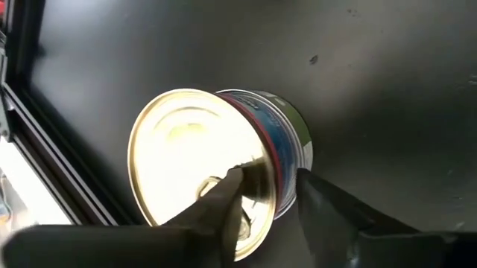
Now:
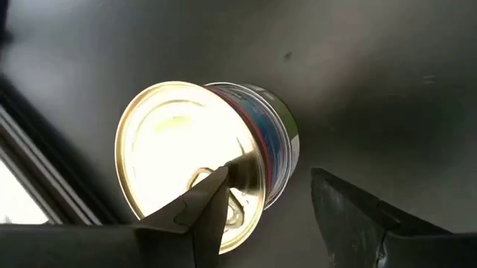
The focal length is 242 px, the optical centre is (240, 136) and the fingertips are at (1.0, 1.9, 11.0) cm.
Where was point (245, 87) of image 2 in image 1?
[256, 94]
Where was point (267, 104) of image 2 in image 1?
[278, 110]
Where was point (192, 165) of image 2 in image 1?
[202, 173]
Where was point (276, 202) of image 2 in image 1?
[287, 211]
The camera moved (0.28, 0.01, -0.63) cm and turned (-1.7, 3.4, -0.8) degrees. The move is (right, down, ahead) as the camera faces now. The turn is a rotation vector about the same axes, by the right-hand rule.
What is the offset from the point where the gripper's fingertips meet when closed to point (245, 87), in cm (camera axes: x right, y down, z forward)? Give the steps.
Match in image 1: (256, 94)
Lens distortion: small
Corrected for the turn = (256, 94) rotated by (1.7, -3.4, 0.8) degrees = (242, 87)
Parallax in x = 242 - 245 = -3 px, too small to triangulate
Depth ≈ 15.1 cm
Right of the camera = (x - centre x) * depth / focal length = (245 - 240) * 15.1 / 242 = 0.3 cm
Down from the camera = (y - centre y) * depth / focal length = (87 - 136) * 15.1 / 242 = -3.1 cm
From the fingertips = (right, down, depth) - fingertips = (0.3, -3.1, 15.1) - (1.0, 1.9, 11.0) = (-0.7, -5.0, 4.1) cm
If I closed now, would that point be between the fingertips? no
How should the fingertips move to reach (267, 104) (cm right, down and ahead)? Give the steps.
Match in image 1: (278, 110)
Lens distortion: small
Corrected for the turn = (278, 110) rotated by (1.7, -3.4, 0.8) degrees = (264, 103)
Parallax in x = 264 - 267 = -3 px, too small to triangulate
Depth ≈ 12.4 cm
Right of the camera = (x - centre x) * depth / focal length = (267 - 240) * 12.4 / 242 = 1.4 cm
Down from the camera = (y - centre y) * depth / focal length = (104 - 136) * 12.4 / 242 = -1.6 cm
From the fingertips = (right, down, depth) - fingertips = (1.4, -1.6, 12.4) - (1.0, 1.9, 11.0) = (0.4, -3.5, 1.4) cm
If I closed now, would that point be between the fingertips? no
